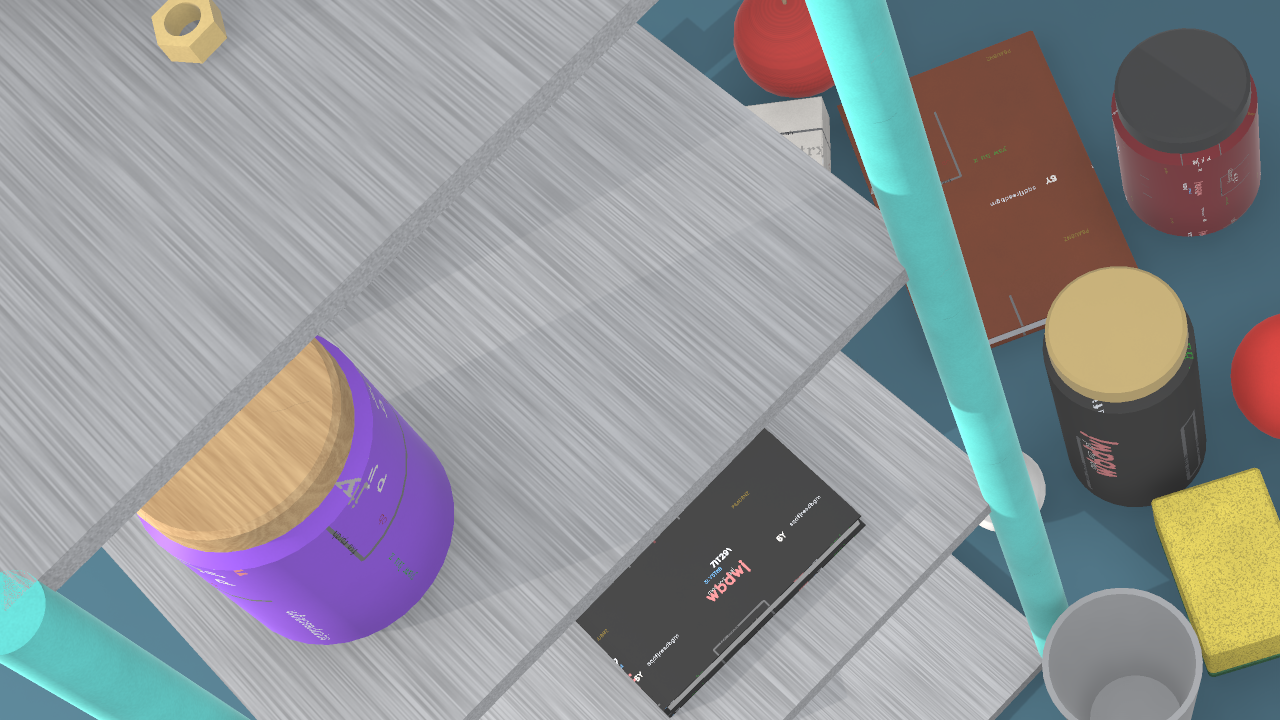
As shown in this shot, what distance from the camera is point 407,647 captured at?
76.1cm

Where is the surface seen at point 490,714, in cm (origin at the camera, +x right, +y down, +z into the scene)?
(-6.5, 15.3, 98.8)

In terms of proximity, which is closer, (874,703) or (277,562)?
(277,562)

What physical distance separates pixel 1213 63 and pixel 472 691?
1.989ft

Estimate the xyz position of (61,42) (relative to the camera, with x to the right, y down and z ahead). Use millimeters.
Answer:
(-154, -85, 610)

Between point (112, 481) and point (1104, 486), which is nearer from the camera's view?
point (112, 481)

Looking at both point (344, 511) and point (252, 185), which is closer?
point (252, 185)

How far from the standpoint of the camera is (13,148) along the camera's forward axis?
59.9cm

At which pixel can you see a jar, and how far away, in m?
[1187, 132], 1.159 m

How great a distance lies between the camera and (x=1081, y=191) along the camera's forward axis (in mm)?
1265

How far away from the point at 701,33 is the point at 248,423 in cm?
74.7

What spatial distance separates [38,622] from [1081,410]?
2.156ft

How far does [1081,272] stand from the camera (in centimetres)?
124.5

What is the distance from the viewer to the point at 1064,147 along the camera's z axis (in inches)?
50.36

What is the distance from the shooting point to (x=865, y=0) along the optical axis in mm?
624

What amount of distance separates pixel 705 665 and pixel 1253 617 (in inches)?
12.36

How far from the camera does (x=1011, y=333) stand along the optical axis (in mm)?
1250

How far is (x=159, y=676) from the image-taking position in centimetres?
59.3

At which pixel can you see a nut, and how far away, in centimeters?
(195, 40), 58.7 centimeters
